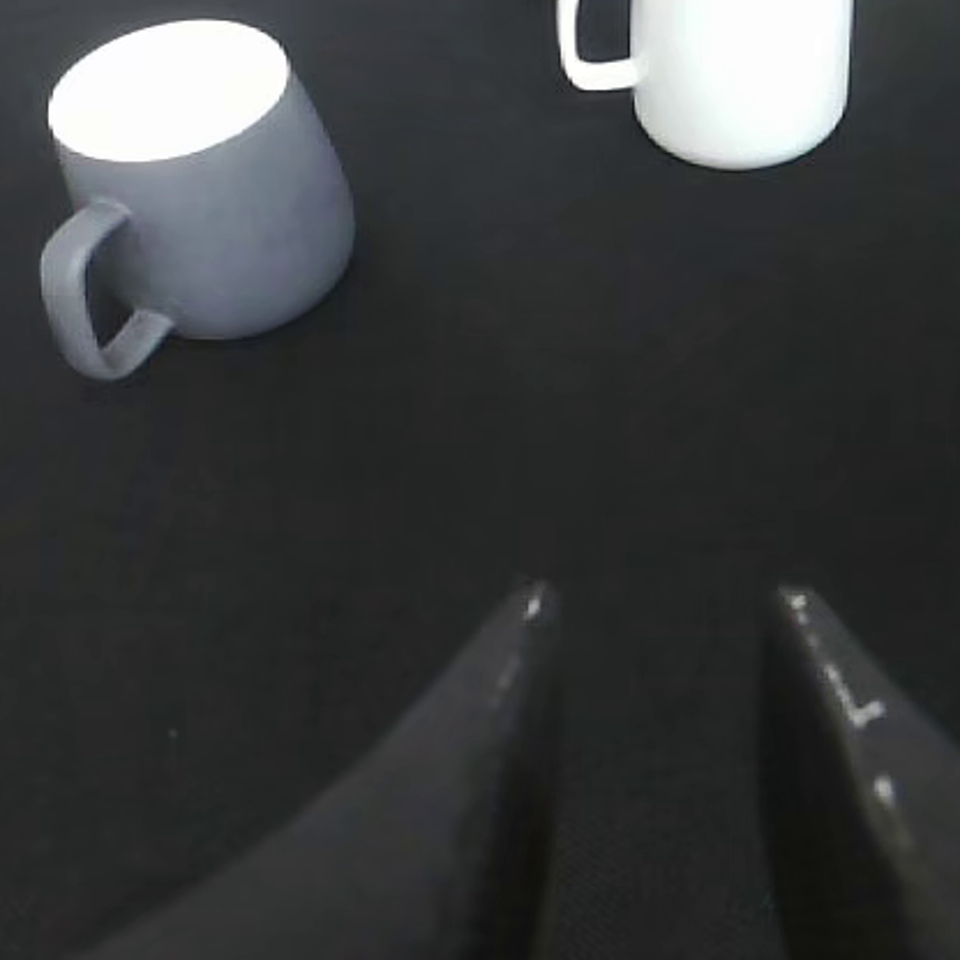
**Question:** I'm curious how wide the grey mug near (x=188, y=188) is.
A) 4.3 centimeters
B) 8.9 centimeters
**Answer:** B

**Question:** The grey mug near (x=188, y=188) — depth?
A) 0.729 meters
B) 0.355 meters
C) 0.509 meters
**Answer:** B

